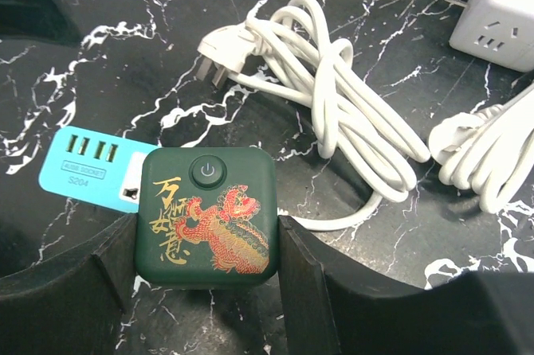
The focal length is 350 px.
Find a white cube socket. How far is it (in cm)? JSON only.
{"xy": [517, 20], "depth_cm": 21.0}
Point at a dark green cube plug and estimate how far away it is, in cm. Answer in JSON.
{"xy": [206, 215], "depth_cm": 13.5}
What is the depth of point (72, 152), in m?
0.239
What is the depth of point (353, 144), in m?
0.208
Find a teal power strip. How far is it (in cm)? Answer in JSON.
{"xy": [87, 167], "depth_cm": 23.5}
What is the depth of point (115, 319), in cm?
11.5
